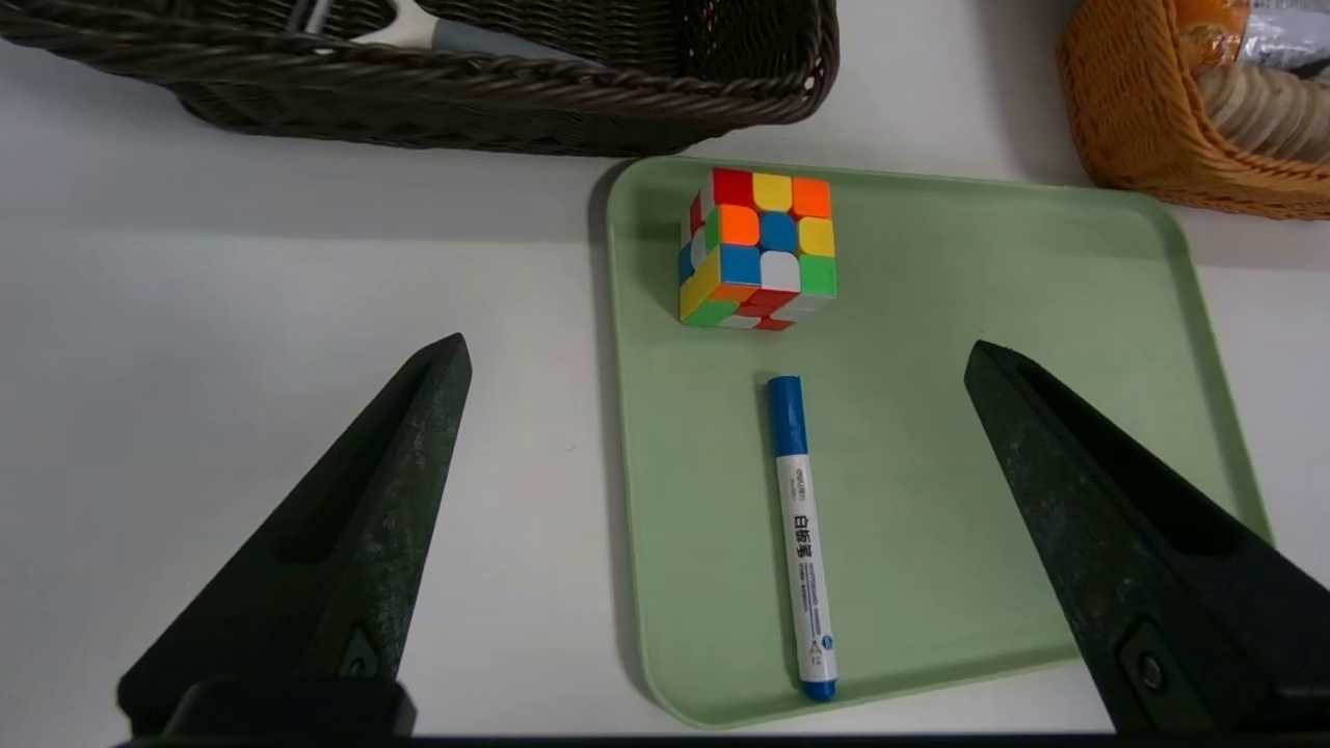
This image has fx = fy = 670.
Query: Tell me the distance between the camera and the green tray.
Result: 40.4 cm.
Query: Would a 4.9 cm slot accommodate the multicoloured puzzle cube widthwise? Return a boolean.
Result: False
